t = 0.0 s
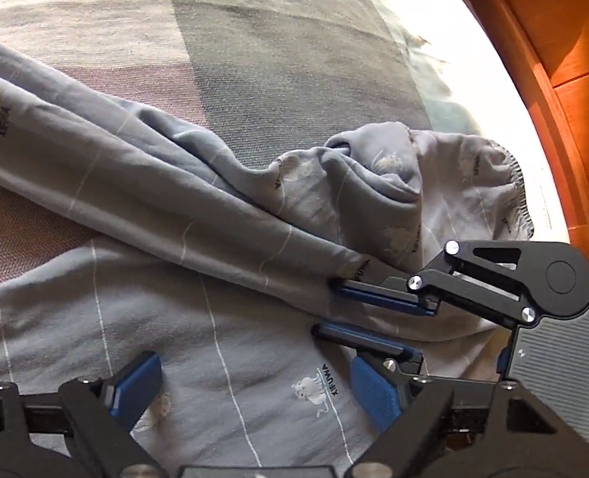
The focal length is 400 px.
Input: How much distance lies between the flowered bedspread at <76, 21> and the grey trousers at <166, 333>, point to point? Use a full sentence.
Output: The distance from the flowered bedspread at <76, 21> to the grey trousers at <166, 333> is 0.166 m.
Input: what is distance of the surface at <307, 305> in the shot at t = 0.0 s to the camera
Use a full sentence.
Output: From where the picture was taken, the surface at <307, 305> in the shot at t = 0.0 s is about 0.196 m away.
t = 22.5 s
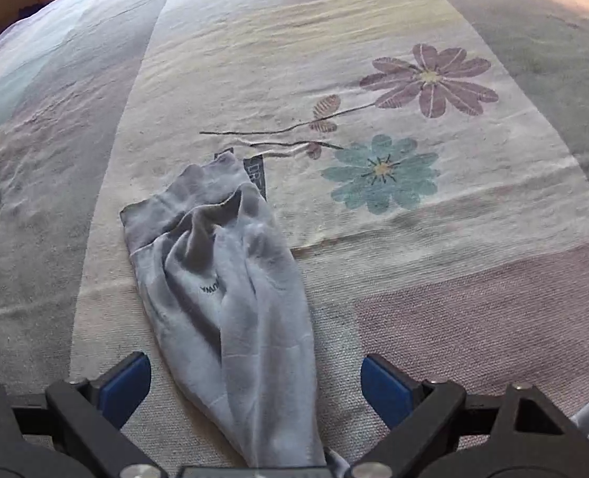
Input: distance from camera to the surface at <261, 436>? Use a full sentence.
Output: Along the camera's viewing axis, the surface at <261, 436> is 0.142 m out.
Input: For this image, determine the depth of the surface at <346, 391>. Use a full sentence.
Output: Measured from the camera, the surface at <346, 391> is 0.169 m away.
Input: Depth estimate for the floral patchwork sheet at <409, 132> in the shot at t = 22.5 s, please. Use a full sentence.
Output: The camera is separated from the floral patchwork sheet at <409, 132> in the shot at t = 22.5 s by 0.250 m.
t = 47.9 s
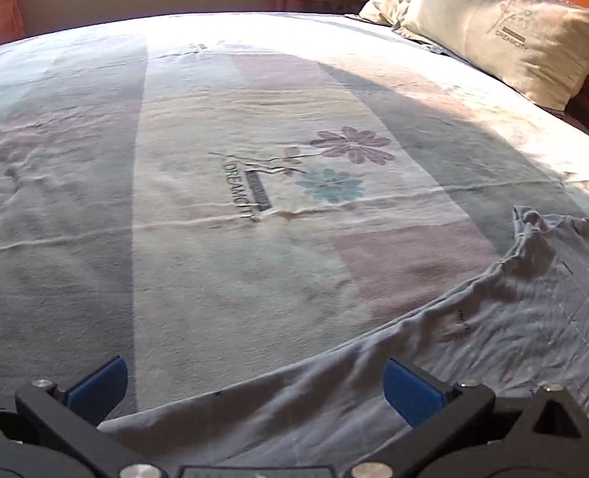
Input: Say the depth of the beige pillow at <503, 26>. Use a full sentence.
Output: The camera is separated from the beige pillow at <503, 26> by 0.840 m.
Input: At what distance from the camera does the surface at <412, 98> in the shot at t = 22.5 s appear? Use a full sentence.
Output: The distance between the camera and the surface at <412, 98> in the shot at t = 22.5 s comes out to 0.269 m.
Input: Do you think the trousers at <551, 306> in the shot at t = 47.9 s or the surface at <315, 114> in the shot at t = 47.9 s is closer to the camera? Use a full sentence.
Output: In the comparison between the trousers at <551, 306> in the shot at t = 47.9 s and the surface at <315, 114> in the shot at t = 47.9 s, the closer to the camera is the trousers at <551, 306> in the shot at t = 47.9 s.
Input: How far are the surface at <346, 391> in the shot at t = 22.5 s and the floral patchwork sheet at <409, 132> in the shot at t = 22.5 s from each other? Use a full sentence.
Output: The floral patchwork sheet at <409, 132> in the shot at t = 22.5 s lies at a distance from the surface at <346, 391> in the shot at t = 22.5 s of about 0.171 m.
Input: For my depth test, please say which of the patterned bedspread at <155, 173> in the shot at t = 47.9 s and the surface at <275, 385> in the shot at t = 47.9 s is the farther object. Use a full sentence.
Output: Comparing how far the patterned bedspread at <155, 173> in the shot at t = 47.9 s and the surface at <275, 385> in the shot at t = 47.9 s are from the camera, the farther is the patterned bedspread at <155, 173> in the shot at t = 47.9 s.
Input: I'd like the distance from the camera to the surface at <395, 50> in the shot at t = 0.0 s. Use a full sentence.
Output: The camera is separated from the surface at <395, 50> in the shot at t = 0.0 s by 0.351 m.
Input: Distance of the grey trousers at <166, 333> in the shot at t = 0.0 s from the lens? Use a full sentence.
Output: The depth of the grey trousers at <166, 333> in the shot at t = 0.0 s is 0.148 m.
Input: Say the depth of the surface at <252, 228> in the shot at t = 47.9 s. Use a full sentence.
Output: The surface at <252, 228> in the shot at t = 47.9 s lies at roughly 0.348 m from the camera.
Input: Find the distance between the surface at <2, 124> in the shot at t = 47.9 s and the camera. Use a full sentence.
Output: The distance between the lens and the surface at <2, 124> in the shot at t = 47.9 s is 0.483 m.
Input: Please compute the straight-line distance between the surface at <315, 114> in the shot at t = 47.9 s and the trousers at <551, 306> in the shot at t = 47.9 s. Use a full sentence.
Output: In the real scene, the surface at <315, 114> in the shot at t = 47.9 s and the trousers at <551, 306> in the shot at t = 47.9 s are separated by 0.408 m, point to point.
